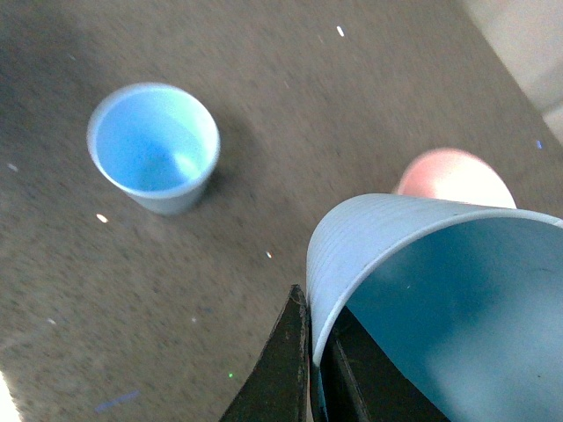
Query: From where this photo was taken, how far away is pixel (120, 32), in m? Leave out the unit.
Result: 0.318
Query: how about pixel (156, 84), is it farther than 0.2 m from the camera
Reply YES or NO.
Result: YES
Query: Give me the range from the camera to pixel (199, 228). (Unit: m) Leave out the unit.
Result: 0.291
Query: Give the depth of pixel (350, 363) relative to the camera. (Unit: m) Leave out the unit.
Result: 0.068
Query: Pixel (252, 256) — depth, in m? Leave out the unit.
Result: 0.296
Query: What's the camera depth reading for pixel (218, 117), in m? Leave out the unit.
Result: 0.322
